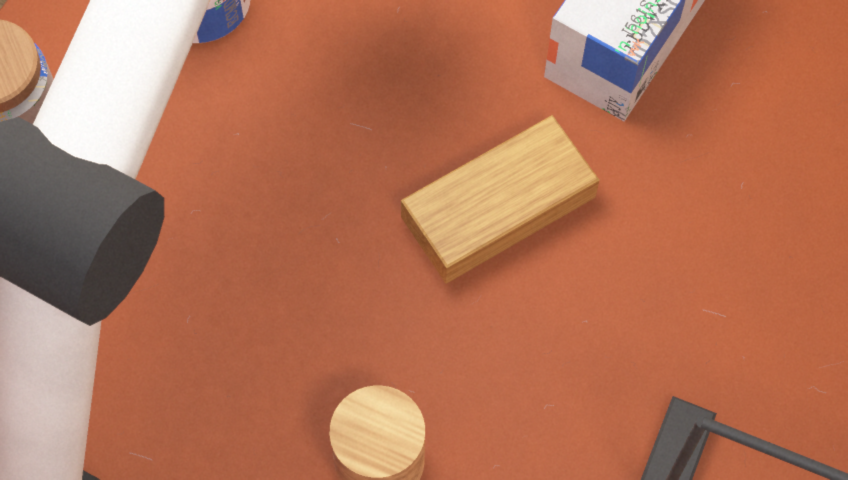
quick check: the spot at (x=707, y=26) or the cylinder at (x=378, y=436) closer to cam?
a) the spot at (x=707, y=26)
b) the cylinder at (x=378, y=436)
b
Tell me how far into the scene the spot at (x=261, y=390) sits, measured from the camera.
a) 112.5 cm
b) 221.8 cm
a
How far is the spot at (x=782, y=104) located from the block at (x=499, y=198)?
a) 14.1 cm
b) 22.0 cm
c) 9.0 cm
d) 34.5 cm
b
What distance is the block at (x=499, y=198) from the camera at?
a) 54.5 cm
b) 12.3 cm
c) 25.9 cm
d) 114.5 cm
d
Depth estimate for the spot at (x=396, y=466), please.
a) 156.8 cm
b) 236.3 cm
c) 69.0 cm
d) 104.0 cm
d
